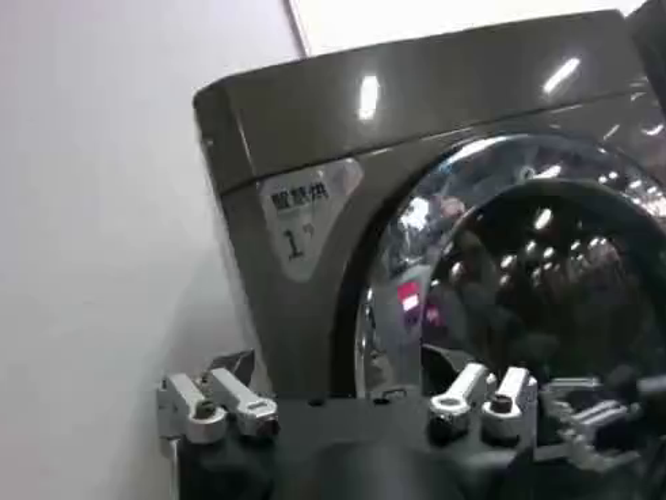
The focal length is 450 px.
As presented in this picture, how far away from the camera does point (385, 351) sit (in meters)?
0.498

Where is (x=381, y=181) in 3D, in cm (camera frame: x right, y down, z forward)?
(6.0, -8.4, 55.6)

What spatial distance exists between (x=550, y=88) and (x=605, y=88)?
0.094m

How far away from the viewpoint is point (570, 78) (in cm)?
64.9

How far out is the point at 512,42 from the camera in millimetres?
642

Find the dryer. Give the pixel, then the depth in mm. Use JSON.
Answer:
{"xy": [430, 95], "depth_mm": 596}

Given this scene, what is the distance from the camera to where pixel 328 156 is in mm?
550

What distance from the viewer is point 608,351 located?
0.607 metres

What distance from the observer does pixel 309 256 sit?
0.525 m

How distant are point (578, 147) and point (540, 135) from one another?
58 millimetres

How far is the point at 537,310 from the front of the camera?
0.594 m

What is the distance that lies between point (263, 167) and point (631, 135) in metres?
0.539

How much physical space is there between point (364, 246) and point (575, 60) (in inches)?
17.24

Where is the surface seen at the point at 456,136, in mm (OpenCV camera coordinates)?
(162, -149, 594)

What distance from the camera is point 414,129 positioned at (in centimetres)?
58.2
